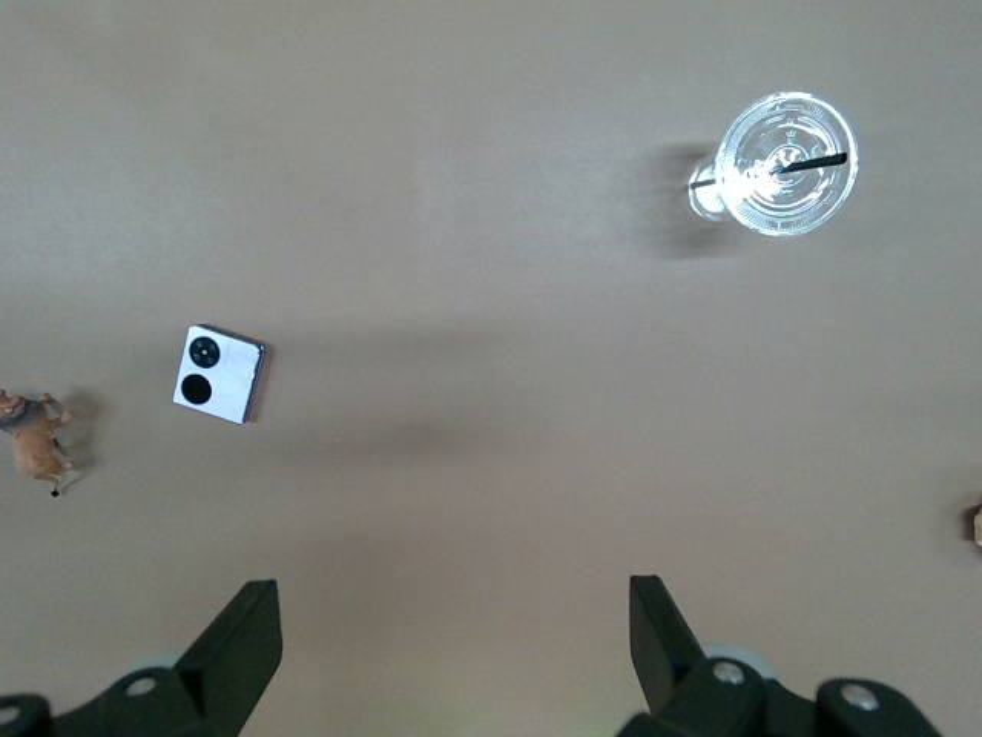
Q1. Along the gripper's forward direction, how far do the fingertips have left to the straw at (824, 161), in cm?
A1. about 23.3 centimeters

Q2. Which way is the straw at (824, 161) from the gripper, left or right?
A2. right

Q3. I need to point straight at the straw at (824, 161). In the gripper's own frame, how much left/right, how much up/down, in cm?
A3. right: 22.5 centimeters; up: 16.8 centimeters

